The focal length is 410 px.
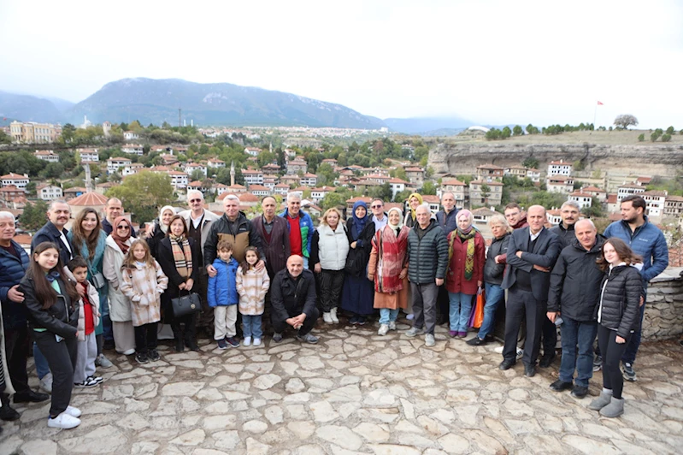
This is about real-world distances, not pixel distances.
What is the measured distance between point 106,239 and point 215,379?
149 centimetres

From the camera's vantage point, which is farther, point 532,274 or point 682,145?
point 682,145

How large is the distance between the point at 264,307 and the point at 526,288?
8.33 feet

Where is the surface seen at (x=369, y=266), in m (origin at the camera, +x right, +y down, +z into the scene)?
(0.29, 0.41, 4.29)

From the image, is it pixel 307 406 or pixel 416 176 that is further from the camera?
pixel 416 176

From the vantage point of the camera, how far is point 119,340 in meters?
3.58

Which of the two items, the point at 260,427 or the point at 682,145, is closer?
the point at 260,427

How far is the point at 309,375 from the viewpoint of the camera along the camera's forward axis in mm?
3369

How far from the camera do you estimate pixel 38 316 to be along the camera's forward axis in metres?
2.46

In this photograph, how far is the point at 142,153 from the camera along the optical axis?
77.6 meters

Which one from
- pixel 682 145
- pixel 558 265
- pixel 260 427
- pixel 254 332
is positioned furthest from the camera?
pixel 682 145

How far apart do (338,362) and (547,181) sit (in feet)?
226

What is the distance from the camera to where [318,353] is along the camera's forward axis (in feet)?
12.4

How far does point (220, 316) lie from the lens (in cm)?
384

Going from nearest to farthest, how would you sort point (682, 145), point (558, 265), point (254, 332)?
point (558, 265)
point (254, 332)
point (682, 145)

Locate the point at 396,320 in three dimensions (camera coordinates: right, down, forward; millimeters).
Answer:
(617, 1047, 4633)

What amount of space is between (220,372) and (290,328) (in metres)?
1.02

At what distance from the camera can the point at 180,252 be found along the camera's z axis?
3658 millimetres

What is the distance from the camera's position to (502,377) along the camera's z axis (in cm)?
338

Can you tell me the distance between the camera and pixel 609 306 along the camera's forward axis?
2789 mm

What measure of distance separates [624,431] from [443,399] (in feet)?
3.77

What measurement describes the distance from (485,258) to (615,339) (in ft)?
4.84

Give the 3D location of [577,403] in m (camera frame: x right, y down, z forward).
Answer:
(1.72, 1.28, 3.00)
